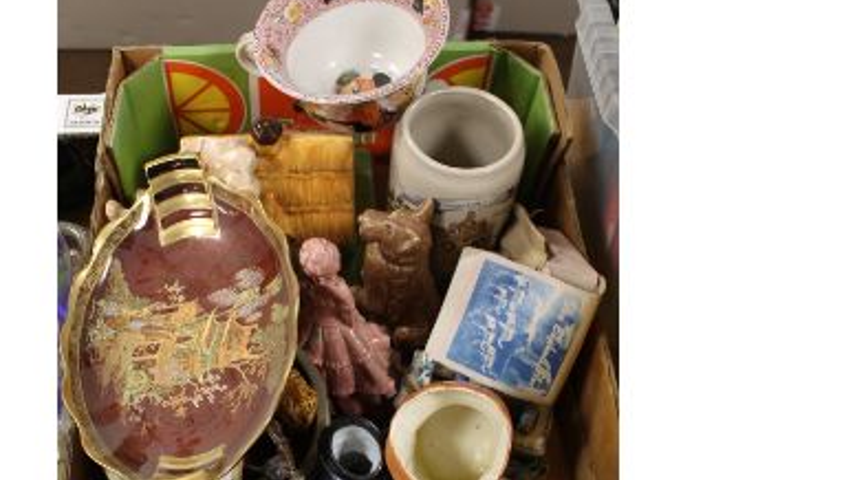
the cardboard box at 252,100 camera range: 1200 millimetres
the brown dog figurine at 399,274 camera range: 1067 millimetres
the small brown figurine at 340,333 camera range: 1055 millimetres
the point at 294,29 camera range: 1122 millimetres
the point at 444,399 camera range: 1030 millimetres
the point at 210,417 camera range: 953 millimetres
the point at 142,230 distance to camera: 1004 millimetres
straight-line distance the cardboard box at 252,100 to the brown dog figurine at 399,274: 231 millimetres
